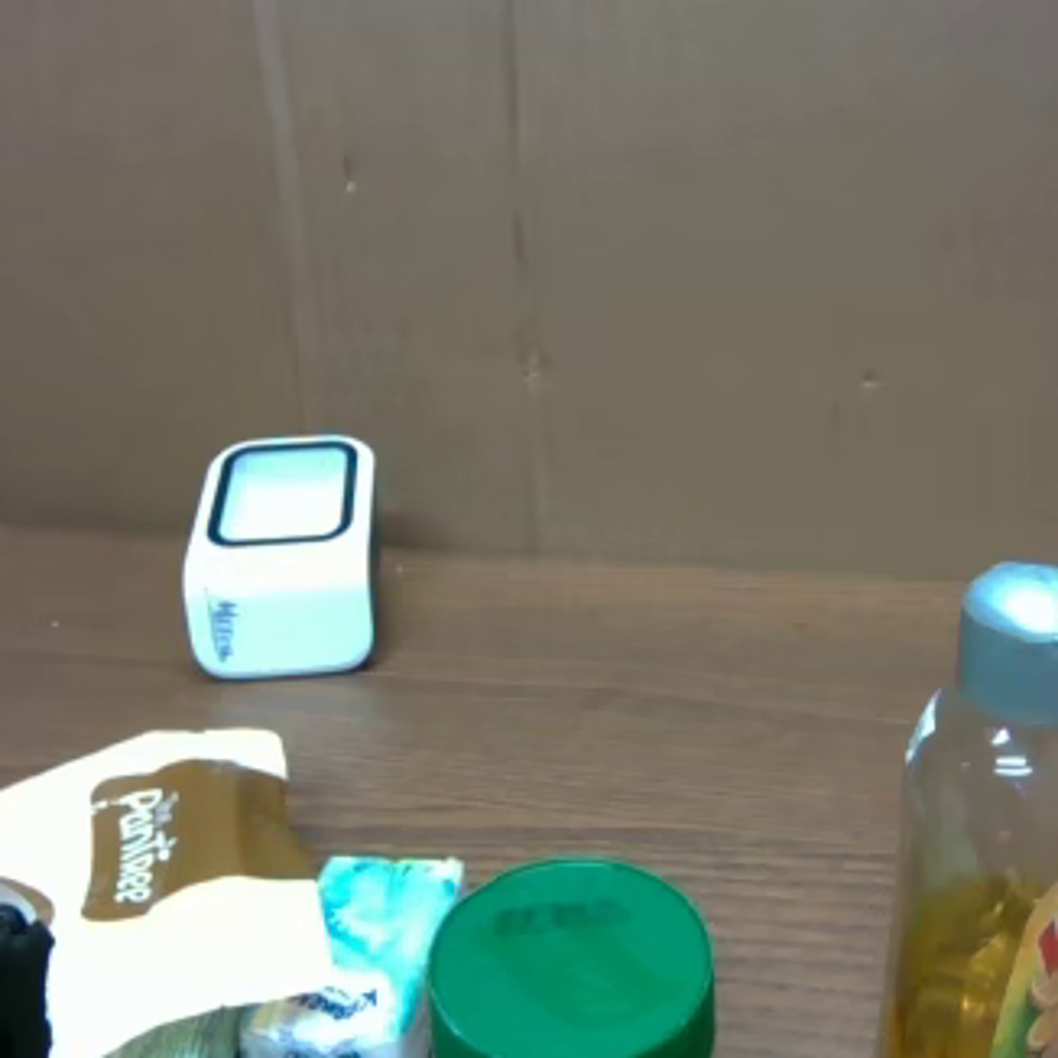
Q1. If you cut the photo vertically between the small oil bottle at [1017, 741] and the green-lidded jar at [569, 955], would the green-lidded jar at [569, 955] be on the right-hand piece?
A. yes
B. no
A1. B.

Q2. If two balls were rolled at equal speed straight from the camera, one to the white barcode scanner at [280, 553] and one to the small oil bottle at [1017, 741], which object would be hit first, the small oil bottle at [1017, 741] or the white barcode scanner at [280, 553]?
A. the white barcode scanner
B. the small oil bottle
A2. B.

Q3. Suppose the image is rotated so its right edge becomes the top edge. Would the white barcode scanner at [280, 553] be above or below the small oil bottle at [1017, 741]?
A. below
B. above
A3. A.

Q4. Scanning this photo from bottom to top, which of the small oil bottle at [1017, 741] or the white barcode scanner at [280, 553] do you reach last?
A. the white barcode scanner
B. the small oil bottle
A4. A.

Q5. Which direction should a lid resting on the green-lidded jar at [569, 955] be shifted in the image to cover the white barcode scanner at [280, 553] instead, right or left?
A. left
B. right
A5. A.

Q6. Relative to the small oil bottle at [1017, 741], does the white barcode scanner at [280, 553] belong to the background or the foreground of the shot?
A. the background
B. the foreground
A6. A.

